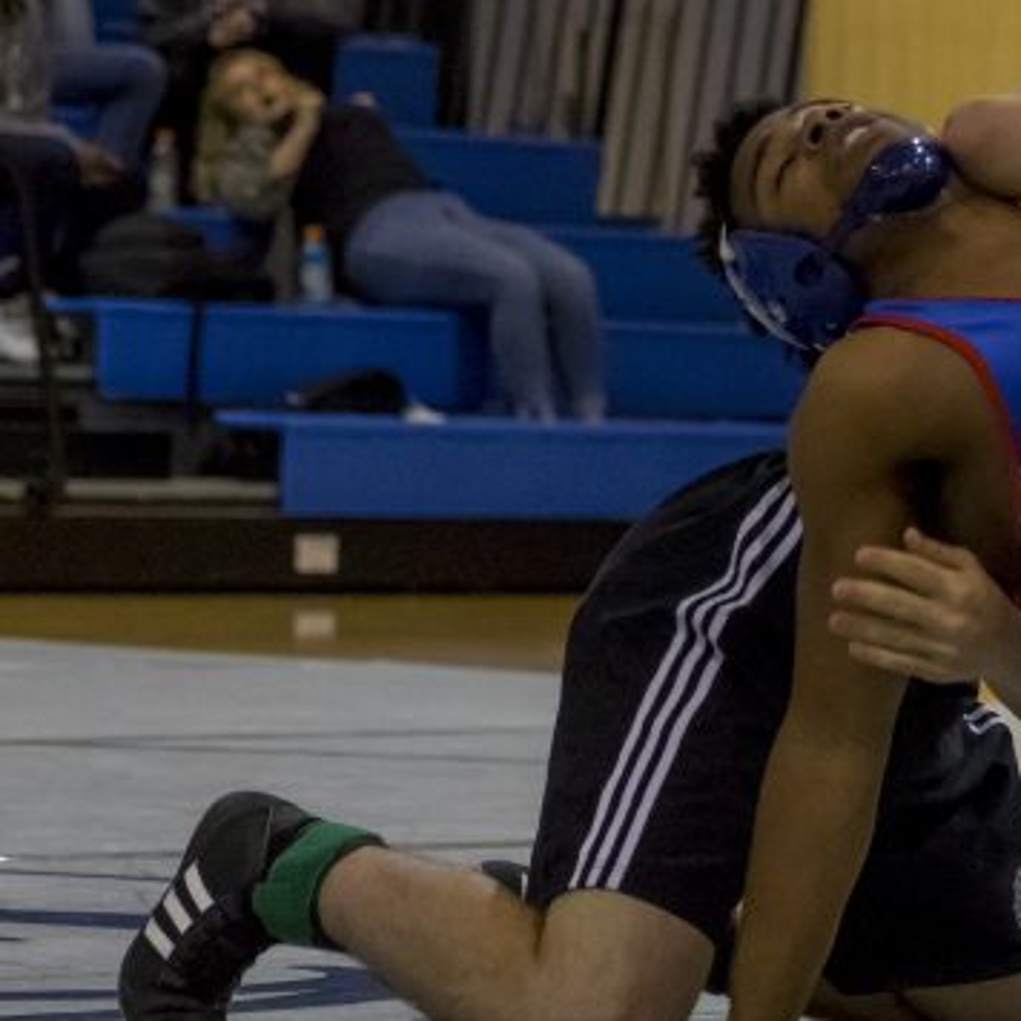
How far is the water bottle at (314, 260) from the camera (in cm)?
2051.6
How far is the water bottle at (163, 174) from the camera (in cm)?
2096.9
